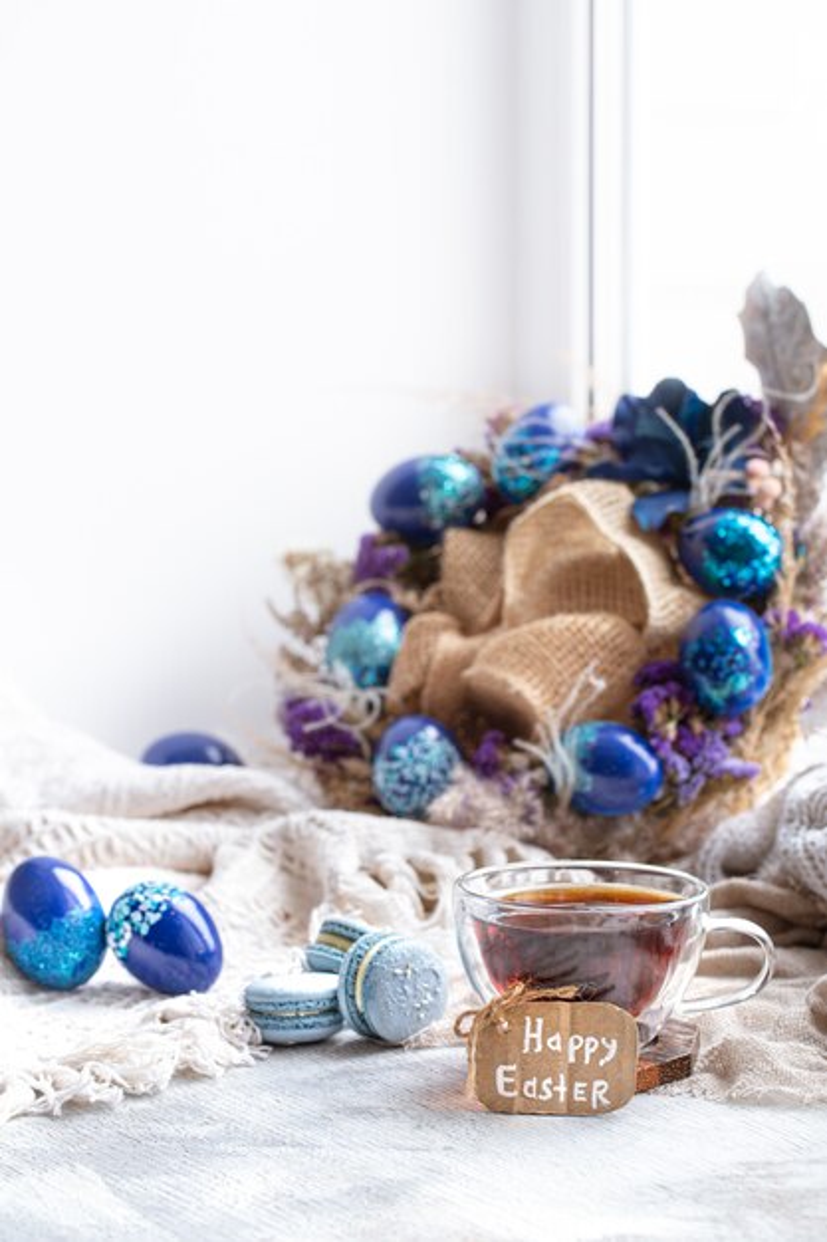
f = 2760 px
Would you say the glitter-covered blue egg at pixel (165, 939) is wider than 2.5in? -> nope
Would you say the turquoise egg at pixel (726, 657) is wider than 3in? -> nope
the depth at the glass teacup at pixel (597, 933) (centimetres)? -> approx. 101.2cm
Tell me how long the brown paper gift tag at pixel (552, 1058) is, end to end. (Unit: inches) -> approx. 2.4in
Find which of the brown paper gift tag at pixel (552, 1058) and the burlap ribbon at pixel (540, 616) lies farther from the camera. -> the burlap ribbon
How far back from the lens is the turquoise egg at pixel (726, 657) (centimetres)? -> approx. 131.9cm
